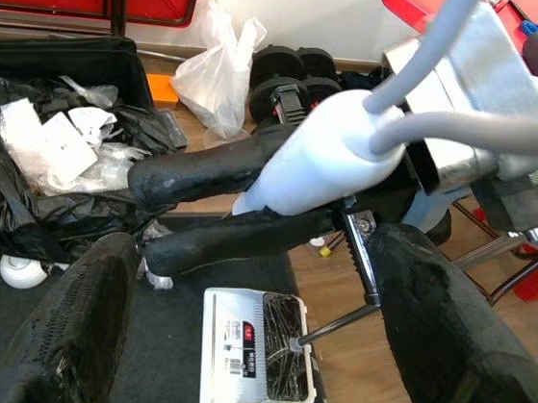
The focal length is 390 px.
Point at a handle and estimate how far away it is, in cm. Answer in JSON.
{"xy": [168, 180], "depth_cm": 14.0}
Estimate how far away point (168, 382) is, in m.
0.740
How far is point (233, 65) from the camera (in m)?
1.058
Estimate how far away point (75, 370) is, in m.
0.062
